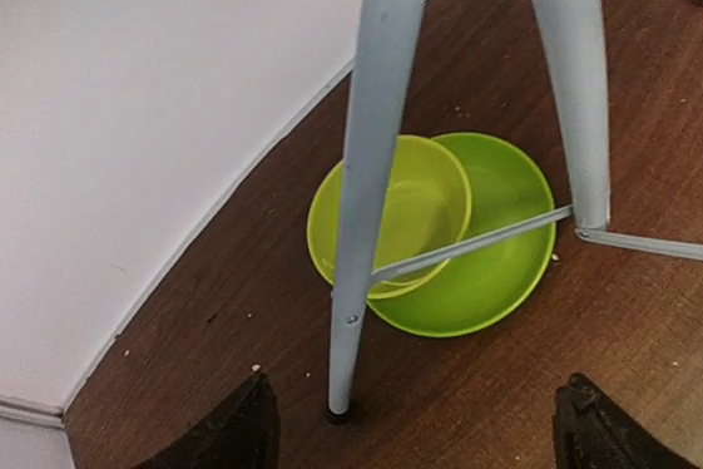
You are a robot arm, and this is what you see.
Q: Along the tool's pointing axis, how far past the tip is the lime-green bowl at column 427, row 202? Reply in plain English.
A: Counting only the direction the gripper points, the lime-green bowl at column 427, row 202 is ahead of the jaw tips by 20.9 centimetres.
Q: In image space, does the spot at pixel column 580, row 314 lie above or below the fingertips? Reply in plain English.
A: The spot at pixel column 580, row 314 appears above the fingertips in the 2D image.
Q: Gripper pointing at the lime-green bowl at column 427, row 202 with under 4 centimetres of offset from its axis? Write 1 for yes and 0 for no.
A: 0
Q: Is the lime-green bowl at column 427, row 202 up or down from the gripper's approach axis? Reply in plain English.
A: For pointing at the lime-green bowl at column 427, row 202, the required vertical shift in the gripper's frame is down.
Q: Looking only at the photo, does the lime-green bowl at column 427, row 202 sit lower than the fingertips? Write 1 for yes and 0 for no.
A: 0.
